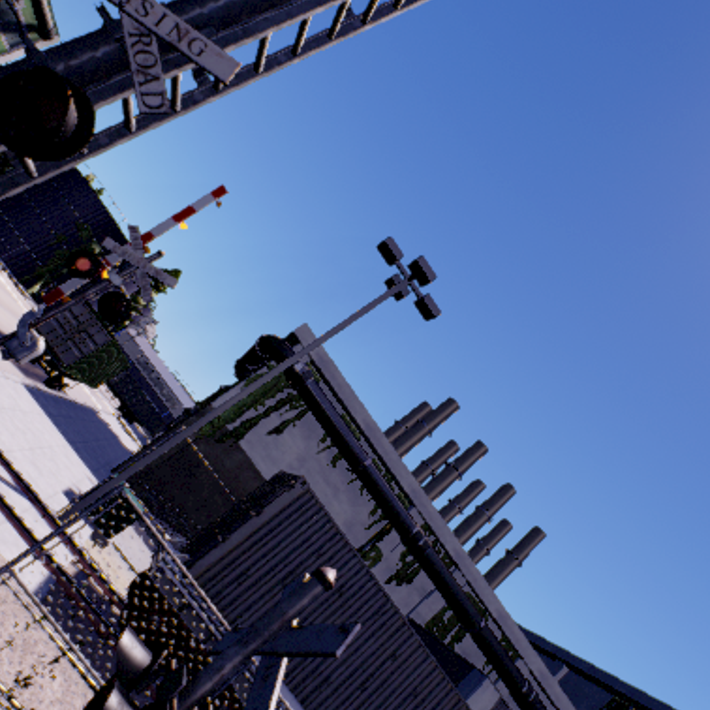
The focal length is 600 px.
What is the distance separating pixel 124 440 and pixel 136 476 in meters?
23.4

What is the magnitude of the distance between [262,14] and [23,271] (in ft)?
239

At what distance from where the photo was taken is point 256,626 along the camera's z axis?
2.58m

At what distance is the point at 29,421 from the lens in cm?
1763

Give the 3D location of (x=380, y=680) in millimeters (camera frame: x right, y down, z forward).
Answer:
(525, 6195, 11351)

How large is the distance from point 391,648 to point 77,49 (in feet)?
35.2

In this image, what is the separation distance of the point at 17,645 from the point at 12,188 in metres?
5.03

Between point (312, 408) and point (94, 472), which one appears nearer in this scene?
point (94, 472)

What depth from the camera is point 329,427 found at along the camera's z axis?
28.3 meters

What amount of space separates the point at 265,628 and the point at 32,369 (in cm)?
3048

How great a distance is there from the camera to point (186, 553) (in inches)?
473

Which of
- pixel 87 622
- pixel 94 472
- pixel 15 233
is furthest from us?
pixel 15 233

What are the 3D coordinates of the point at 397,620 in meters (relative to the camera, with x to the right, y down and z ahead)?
(0.86, 5.16, 11.58)

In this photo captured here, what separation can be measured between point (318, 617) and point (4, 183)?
8833 mm

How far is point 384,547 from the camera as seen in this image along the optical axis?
29432 mm

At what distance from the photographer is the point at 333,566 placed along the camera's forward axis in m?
11.4

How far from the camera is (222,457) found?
28.3m

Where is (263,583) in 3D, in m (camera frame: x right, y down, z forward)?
(-1.59, 4.12, 10.98)

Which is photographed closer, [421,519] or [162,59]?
[162,59]

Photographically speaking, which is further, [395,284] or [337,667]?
[395,284]

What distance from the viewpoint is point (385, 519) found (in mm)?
30107

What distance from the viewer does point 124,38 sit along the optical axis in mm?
5014

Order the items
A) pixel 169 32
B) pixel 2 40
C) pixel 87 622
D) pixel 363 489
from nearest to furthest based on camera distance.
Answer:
pixel 169 32 → pixel 87 622 → pixel 363 489 → pixel 2 40
